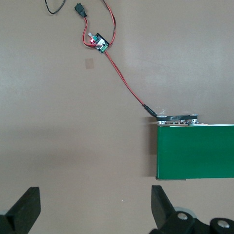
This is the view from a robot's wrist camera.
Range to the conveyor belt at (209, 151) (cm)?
roughly 52cm
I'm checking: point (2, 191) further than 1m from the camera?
no
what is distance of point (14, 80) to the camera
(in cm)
roughly 55cm
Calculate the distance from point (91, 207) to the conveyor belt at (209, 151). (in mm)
roughly 397mm
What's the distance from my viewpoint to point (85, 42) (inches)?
roughly 21in
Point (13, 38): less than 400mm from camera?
no
